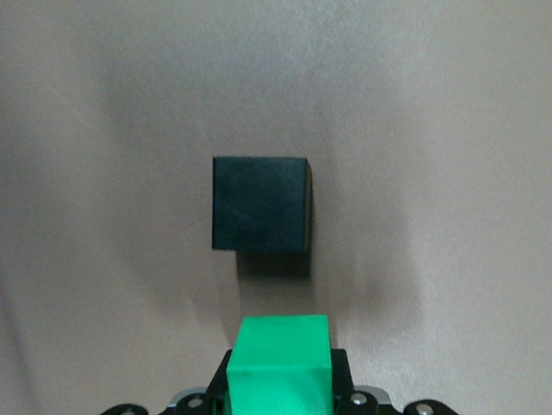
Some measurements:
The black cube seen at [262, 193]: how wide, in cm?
About 3.5 centimeters.
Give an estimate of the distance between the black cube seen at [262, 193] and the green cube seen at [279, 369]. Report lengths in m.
About 0.060 meters.
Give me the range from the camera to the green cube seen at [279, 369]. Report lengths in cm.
About 12.1 centimeters.
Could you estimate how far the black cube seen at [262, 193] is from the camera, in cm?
About 13.4 centimeters.
